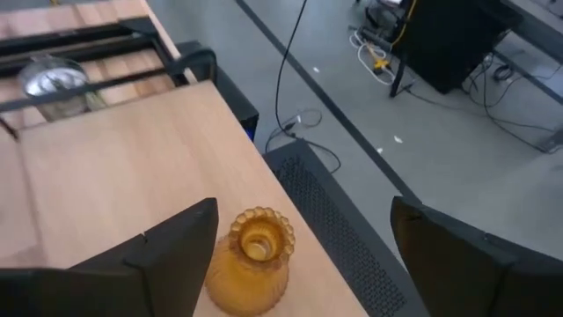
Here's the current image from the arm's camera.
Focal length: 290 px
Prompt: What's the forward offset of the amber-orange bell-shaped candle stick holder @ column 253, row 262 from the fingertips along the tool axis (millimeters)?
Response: Something like 43 mm.

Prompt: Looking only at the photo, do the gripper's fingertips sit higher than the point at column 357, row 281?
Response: Yes.

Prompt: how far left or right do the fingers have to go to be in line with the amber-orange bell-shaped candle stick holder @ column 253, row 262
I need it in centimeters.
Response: 2.6 cm left, roughly.

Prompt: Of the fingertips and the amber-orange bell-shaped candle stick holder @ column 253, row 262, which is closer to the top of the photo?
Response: The fingertips are closer to the top edge than the amber-orange bell-shaped candle stick holder @ column 253, row 262.

